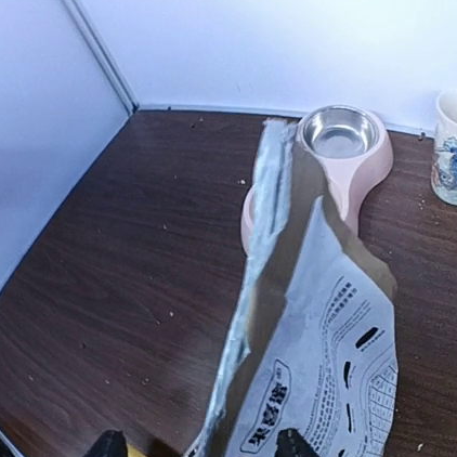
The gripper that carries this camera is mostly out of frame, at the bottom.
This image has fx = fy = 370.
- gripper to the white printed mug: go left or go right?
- Right
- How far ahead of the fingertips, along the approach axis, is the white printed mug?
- About 30.9 cm
